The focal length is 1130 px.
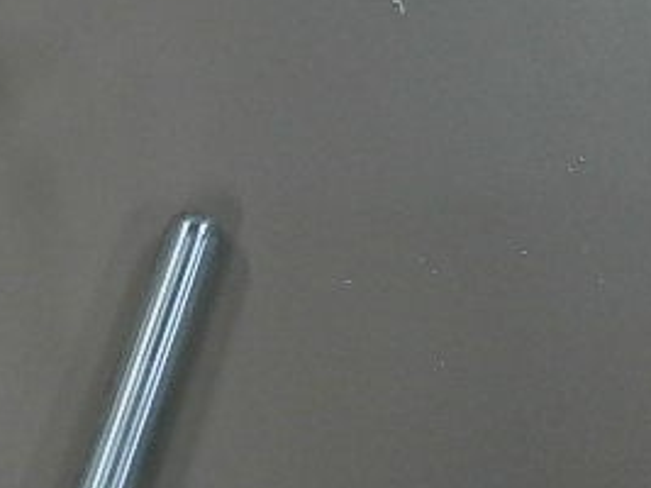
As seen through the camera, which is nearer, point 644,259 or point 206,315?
point 206,315

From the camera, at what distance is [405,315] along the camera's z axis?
0.47 meters

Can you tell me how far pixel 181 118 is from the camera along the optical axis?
46.9cm

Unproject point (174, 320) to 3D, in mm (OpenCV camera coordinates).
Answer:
(-58, 30, 436)

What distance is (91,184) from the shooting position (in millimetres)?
456

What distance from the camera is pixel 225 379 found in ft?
1.48

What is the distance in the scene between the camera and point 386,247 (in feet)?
1.55

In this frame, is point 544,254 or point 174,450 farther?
point 544,254

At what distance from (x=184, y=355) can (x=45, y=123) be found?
0.11 meters

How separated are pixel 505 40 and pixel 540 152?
5.2cm

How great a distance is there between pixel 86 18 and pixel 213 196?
0.09 meters

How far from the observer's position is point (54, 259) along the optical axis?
0.45 m

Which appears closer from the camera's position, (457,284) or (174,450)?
(174,450)

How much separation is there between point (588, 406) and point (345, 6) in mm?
194

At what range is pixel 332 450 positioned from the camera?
1.482 ft

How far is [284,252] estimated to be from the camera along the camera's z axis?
0.47 metres

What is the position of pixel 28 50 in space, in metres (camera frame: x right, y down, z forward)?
(-0.125, -0.081, 0.463)

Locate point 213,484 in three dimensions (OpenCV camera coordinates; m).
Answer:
(-0.043, 0.093, 0.441)

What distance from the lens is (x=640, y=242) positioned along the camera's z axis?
49.2cm

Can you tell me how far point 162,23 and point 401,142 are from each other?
0.11 metres

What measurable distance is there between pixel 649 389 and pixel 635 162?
95mm
